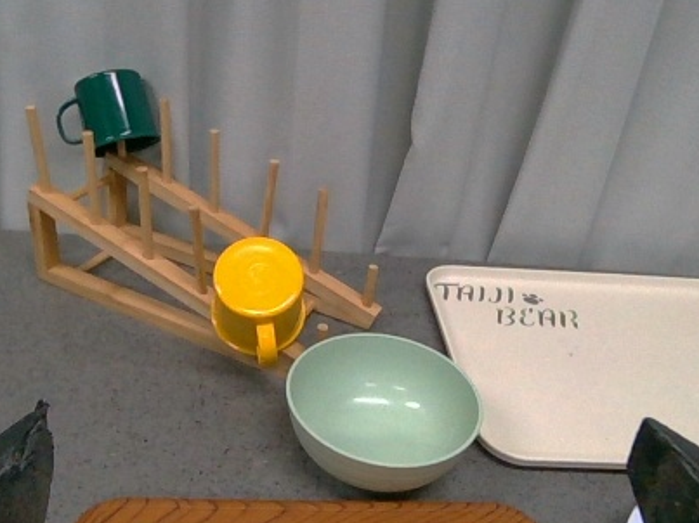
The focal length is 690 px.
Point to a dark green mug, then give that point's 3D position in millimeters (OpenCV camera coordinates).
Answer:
[111,109], at (-226, -145, 649)

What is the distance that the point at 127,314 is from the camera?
0.623 m

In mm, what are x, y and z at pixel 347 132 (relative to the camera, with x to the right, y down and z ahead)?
(-3, -127, 701)

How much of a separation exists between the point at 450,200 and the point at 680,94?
238 mm

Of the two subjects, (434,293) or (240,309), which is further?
(434,293)

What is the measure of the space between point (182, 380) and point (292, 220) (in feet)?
0.824

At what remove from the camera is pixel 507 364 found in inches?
24.80

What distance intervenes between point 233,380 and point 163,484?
0.405ft

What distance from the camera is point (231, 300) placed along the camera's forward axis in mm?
497

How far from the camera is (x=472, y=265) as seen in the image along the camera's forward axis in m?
0.761

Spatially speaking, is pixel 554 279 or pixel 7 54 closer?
pixel 7 54

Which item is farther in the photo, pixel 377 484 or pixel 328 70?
pixel 328 70

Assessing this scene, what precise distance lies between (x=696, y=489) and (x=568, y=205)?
70.1 cm

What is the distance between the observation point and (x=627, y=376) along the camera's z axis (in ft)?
2.096

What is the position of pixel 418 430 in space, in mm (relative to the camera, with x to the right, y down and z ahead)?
(51, 127, 519)

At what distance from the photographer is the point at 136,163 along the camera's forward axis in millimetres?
682

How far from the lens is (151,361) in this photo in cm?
56.9

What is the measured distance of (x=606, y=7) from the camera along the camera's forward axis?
65.7 cm
